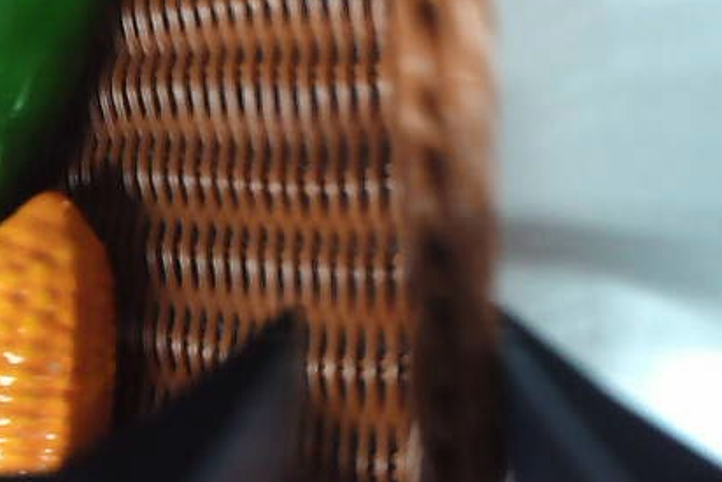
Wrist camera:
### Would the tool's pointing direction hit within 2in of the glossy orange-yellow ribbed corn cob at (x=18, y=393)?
no

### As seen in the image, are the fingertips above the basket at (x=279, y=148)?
no

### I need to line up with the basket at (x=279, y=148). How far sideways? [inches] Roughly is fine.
left: 1in

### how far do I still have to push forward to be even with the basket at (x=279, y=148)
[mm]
76mm

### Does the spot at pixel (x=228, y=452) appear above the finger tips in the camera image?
no

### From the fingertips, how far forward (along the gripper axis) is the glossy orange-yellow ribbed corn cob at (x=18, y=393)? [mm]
48mm

